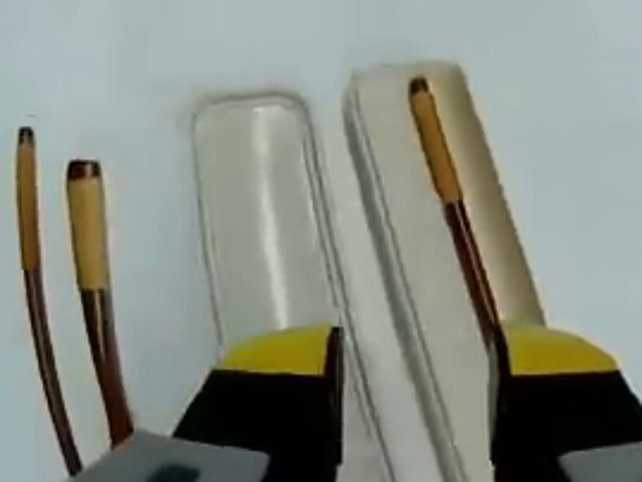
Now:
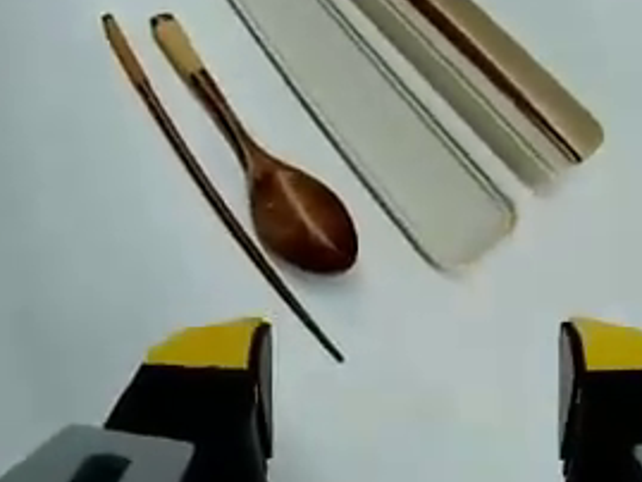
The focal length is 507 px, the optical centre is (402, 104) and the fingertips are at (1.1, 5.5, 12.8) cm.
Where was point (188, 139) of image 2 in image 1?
[60, 369]
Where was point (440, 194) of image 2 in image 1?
out of view
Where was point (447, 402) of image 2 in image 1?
out of view
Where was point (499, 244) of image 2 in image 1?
out of view
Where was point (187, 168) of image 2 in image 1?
[47, 403]
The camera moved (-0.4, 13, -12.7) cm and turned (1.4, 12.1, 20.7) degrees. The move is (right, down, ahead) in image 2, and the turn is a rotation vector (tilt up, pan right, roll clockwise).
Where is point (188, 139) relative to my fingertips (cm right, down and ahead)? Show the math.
In image 1: (60, 369)
Lens distortion: too large to triangulate
Estimated depth ≈ 23.9 cm
Right of the camera ≈ -10.8 cm
Down from the camera ≈ 1.8 cm
Offset = (right, down, depth) - fingertips = (-10.8, 1.8, 23.9) - (1.1, 5.5, 12.8) = (-11.9, -3.7, 11.1) cm
Is that point where the fingertips would close? no
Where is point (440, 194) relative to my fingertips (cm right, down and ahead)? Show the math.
In image 1: out of view, so can't triangulate
Estimated depth ≈ 25.4 cm
Right of the camera = (x - centre x) * depth / focal length = (440 - 402) * 25.4 / 507 = 1.9 cm
Down from the camera = (y - centre y) * depth / focal length = (194 - 104) * 25.4 / 507 = 4.5 cm
Offset = (right, down, depth) - fingertips = (1.9, 4.5, 25.4) - (1.1, 5.5, 12.8) = (0.8, -1.0, 12.6) cm
Is that point where the fingertips would close? no
